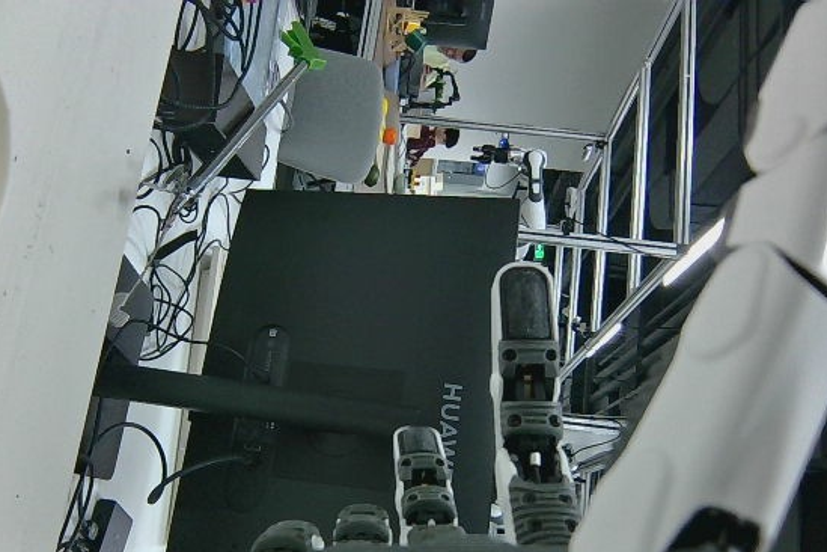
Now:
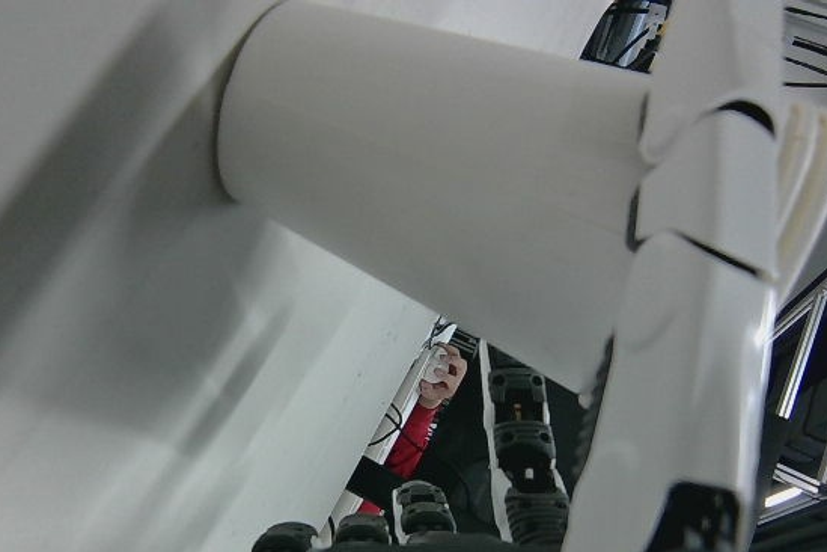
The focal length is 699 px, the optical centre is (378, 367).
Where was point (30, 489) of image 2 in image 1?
out of view
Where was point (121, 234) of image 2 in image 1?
out of view
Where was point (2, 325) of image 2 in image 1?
out of view
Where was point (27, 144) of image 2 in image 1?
out of view
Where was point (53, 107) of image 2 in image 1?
out of view
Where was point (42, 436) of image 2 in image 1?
out of view
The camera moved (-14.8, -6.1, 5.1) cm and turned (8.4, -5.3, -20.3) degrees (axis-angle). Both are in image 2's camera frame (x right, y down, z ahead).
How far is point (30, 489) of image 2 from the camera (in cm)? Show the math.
Same point in image 1: out of view, so can't triangulate
Estimated depth ≈ 16.5 cm
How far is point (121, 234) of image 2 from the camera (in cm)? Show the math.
Same point in image 1: out of view, so can't triangulate
Estimated depth ≈ 15.2 cm
